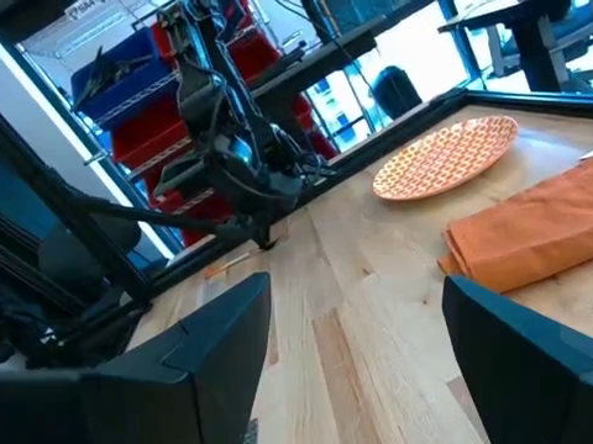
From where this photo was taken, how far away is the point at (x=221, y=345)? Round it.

The point at (x=221, y=345) lies at roughly 7 centimeters from the camera.

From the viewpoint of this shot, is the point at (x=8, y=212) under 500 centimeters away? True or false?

True

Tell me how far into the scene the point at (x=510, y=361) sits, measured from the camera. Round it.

In this image, the depth of the point at (x=510, y=361) is roughly 7 centimeters.

